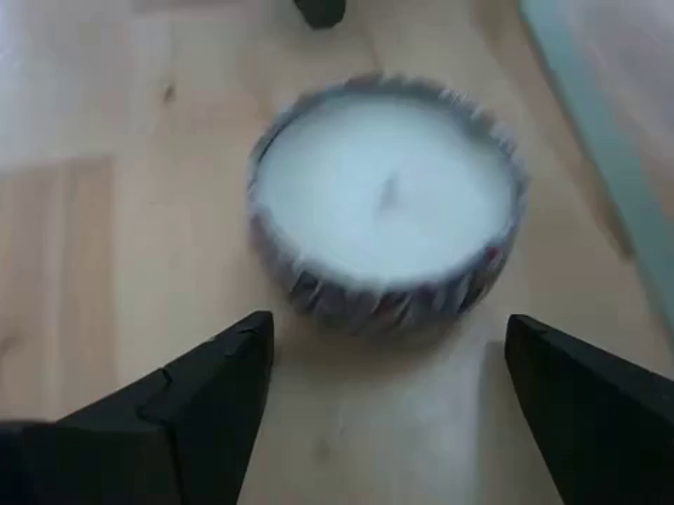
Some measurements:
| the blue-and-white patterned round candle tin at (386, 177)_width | 5.6 cm |
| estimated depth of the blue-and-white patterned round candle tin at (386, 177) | 9.7 cm |
